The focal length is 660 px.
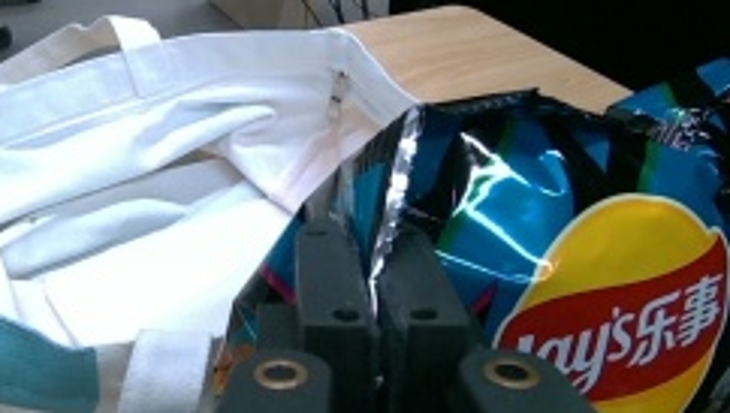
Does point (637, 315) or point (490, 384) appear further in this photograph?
point (637, 315)

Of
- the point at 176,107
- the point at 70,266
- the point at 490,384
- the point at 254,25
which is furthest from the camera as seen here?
the point at 254,25

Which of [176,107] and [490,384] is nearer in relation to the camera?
[490,384]

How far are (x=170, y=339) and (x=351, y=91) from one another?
228mm

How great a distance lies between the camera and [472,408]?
70 millimetres

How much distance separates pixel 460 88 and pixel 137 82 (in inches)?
11.74

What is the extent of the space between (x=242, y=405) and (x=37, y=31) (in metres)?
2.136

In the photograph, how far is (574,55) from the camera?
5.117 ft

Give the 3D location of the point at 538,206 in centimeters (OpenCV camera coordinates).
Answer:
(2.9, 0.0, 11.7)

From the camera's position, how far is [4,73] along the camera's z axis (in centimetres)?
48.5

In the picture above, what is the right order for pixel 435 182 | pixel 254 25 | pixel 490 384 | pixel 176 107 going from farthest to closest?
pixel 254 25 > pixel 176 107 > pixel 435 182 > pixel 490 384

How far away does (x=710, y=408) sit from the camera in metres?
0.147

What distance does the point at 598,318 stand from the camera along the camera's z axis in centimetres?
12.1

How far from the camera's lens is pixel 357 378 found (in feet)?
0.266

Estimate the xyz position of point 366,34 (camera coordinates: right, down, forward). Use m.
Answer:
(-0.001, -0.169, 0.656)

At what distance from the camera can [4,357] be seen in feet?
0.640

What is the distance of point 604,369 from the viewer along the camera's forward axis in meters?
0.124

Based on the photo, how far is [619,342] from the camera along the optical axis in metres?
0.125

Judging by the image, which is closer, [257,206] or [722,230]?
[722,230]

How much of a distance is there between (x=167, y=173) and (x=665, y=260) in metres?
0.315

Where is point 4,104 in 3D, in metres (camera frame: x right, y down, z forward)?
(-0.203, -0.058, 0.349)

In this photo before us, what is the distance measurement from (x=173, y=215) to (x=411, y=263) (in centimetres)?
31.1

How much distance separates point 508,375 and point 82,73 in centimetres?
35.9
